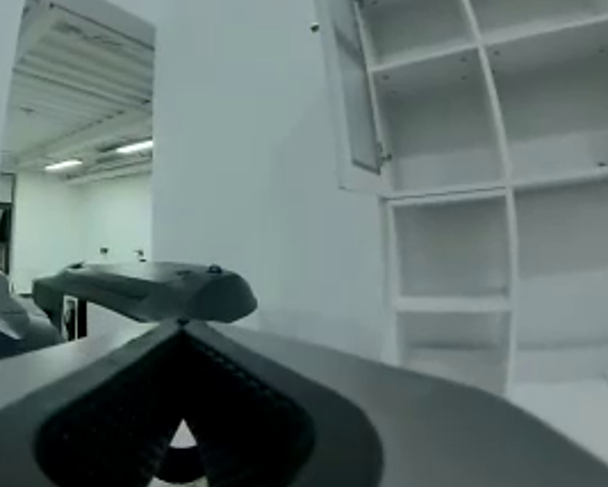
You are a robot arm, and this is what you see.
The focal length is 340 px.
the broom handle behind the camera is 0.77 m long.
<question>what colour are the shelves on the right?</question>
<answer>white</answer>
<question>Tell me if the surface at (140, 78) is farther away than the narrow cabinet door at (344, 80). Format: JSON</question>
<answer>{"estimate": true}</answer>
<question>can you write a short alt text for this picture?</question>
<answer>a wrist camera view past a dark gripper towards a white shelving unit with an open door.</answer>
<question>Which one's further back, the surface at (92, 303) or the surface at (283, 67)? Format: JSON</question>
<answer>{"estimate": "surface at (283, 67)"}</answer>
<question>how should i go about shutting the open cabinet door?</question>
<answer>push it gently from its free edge so it swings round on its hinges, and keep the gripper clear of the gap.</answer>
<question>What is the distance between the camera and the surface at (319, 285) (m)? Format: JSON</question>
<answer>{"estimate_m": 1.25}</answer>
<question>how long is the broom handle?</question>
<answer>the broom handle is 0.77 m long.</answer>
